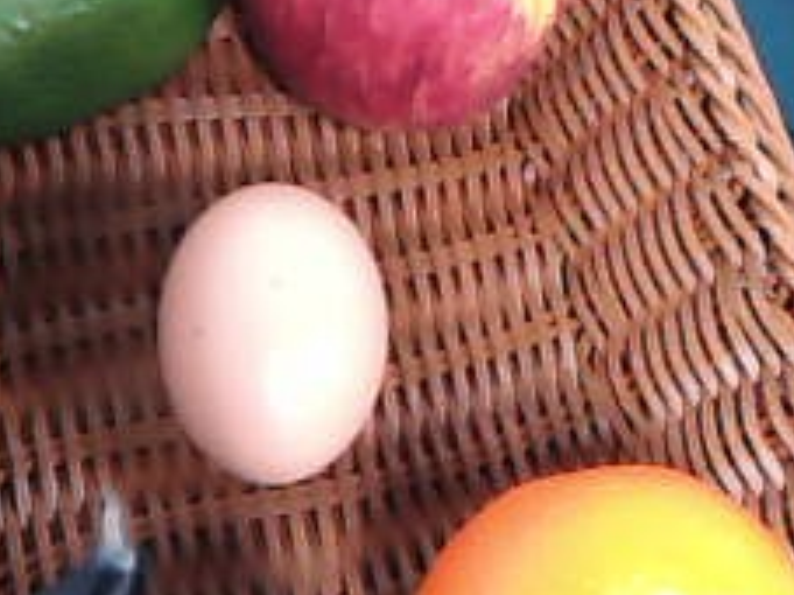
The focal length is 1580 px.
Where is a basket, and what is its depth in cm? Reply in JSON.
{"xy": [617, 281], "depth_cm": 33.9}
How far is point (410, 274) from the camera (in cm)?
34.4
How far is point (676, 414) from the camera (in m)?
0.326
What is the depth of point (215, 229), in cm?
29.9
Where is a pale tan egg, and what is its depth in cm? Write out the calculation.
Position in the image: (274, 306)
Opposite edges: (272, 183), (272, 481)
Size in the image = 481 - 183 = 298 px
Actual size ≈ 5.7 cm
Distance from the camera = focal length × actual size / size in the image = 1580 × 5.7 / 298 = 30.2 cm
